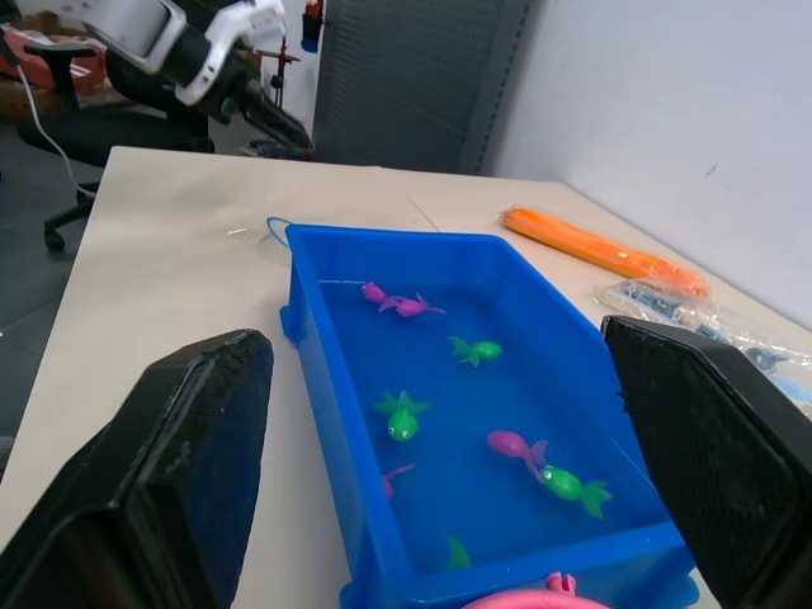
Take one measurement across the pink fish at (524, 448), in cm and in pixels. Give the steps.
Real size ≈ 3.5 cm
Edge pixels: (496, 430), (545, 462)
Size in pixels = √((545 − 496)² + (462 − 430)²) = 59 px
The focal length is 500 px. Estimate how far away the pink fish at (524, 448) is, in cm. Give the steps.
Depth = focal length × real size ÷ size in pixels = 500 × 3.5 ÷ 59 = 29.7 cm
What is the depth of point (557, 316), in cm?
35.7
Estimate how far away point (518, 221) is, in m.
0.667
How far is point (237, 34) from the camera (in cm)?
40.8
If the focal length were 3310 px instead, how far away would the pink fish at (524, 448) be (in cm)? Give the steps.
Depth = focal length × real size ÷ size in pixels = 3310 × 3.5 ÷ 59 = 196.4 cm
